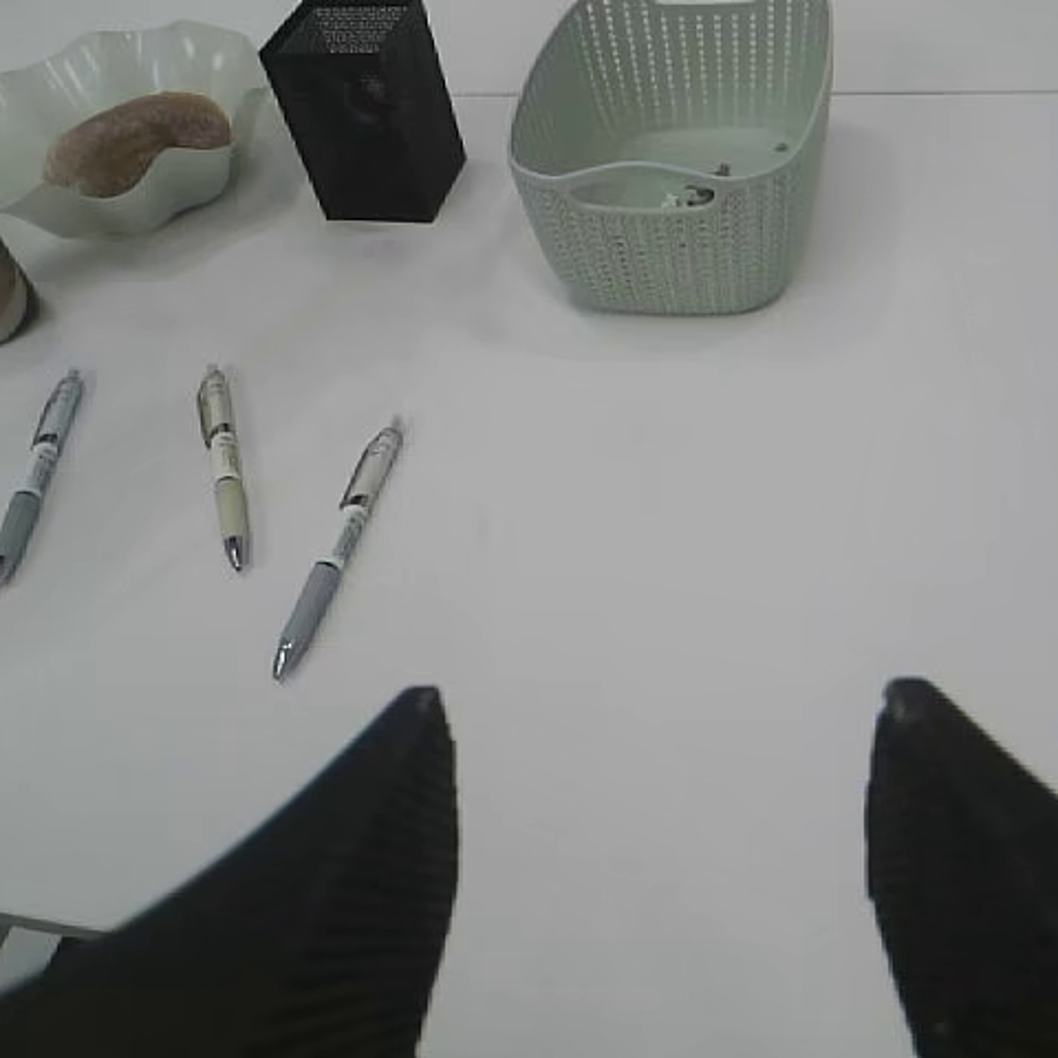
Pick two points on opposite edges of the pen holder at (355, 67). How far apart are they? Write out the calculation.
Physical size ≈ 9.4 cm
Edge pixels: (291, 132), (446, 89)
Size in pixels = √((446 − 291)² + (132 − 89)²) = 161 px
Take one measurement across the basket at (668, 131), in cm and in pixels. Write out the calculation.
Physical size ≈ 15.4 cm
Edge pixels: (512, 157), (821, 157)
Size in pixels = 821 − 512 = 309 px
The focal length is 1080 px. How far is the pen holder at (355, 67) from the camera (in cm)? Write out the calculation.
Distance from the camera = focal length × physical size ÷ size in pixels = 1080 × 9.4 ÷ 161 = 63.1 cm
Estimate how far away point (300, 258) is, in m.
0.652
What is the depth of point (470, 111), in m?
0.743
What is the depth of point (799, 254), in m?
0.572
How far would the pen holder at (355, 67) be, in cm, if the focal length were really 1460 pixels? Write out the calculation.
Distance from the camera = focal length × physical size ÷ size in pixels = 1460 × 9.4 ÷ 161 = 85.2 cm
